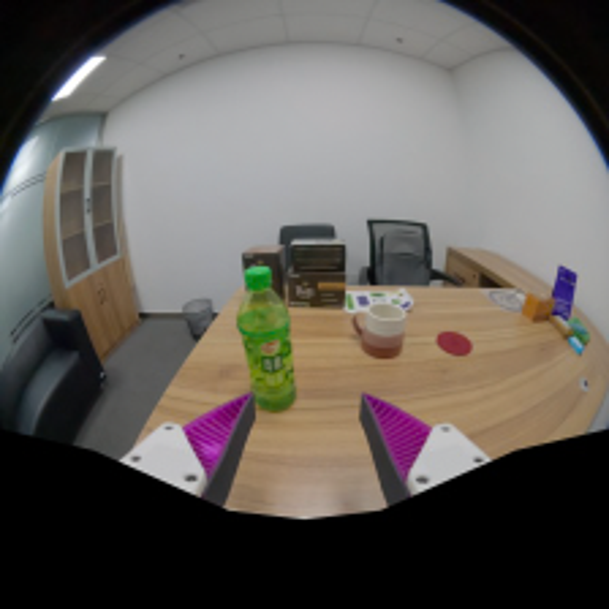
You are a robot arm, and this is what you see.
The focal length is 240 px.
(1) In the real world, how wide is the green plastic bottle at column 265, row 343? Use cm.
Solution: 5.5 cm, roughly.
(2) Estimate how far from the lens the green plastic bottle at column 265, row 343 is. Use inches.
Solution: Depth: 10.5 in.
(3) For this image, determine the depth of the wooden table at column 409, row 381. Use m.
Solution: 0.352 m, roughly.
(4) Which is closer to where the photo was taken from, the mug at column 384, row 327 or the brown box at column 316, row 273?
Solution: The mug, it seems.
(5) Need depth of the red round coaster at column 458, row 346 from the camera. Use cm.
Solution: I'd estimate 41.8 cm.
